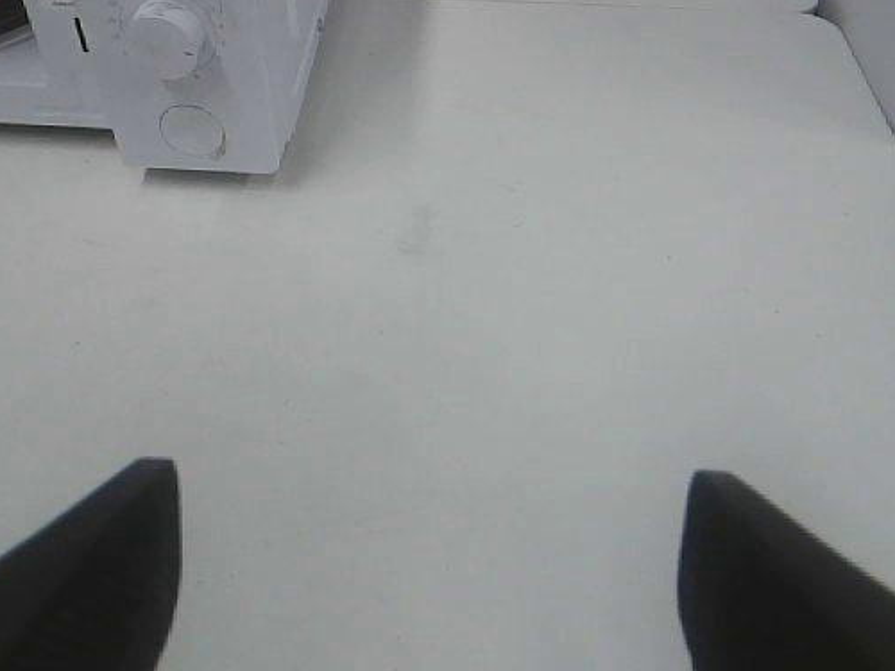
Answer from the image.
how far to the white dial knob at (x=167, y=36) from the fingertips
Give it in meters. 0.388 m.
